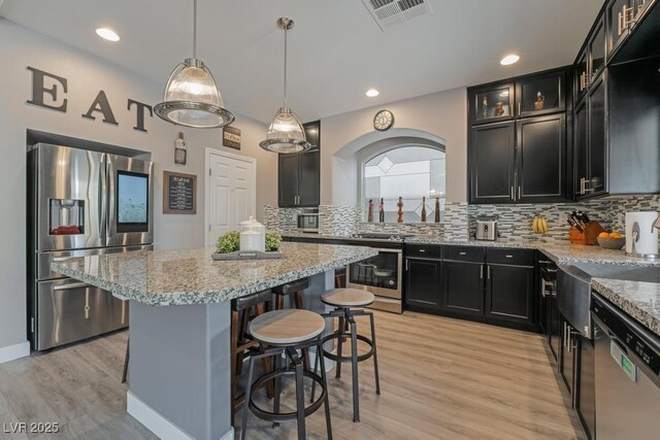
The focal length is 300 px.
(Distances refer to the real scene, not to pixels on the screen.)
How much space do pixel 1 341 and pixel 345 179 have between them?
13.5ft

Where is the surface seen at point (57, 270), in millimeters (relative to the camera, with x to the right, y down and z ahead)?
(-1353, 251, 1491)

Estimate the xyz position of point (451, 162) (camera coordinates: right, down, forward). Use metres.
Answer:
(1.47, -0.70, 3.65)

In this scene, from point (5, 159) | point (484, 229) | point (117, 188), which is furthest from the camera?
point (484, 229)

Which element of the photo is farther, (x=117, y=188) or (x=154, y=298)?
(x=117, y=188)

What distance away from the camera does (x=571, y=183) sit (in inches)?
119

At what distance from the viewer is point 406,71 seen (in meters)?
3.18

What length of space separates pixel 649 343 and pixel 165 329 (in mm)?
1850

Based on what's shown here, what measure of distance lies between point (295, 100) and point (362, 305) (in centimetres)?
302

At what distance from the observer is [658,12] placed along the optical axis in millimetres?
1509

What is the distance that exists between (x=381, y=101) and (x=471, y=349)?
309 centimetres

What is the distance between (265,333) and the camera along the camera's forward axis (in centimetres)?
135

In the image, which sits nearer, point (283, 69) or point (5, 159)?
point (5, 159)

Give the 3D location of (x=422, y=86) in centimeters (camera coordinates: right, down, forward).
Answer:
(108, -157, 352)

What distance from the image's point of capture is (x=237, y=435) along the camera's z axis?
1.59 meters

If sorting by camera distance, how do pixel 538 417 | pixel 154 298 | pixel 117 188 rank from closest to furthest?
pixel 154 298 → pixel 538 417 → pixel 117 188

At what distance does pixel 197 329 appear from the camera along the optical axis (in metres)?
1.35

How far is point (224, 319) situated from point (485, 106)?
3.56 metres

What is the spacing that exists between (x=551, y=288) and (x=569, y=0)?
82.9 inches

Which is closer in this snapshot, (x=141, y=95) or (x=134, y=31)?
(x=134, y=31)

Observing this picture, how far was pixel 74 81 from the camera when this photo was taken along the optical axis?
2.78 metres

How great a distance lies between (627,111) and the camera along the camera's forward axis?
207 cm

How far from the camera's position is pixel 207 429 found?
133cm
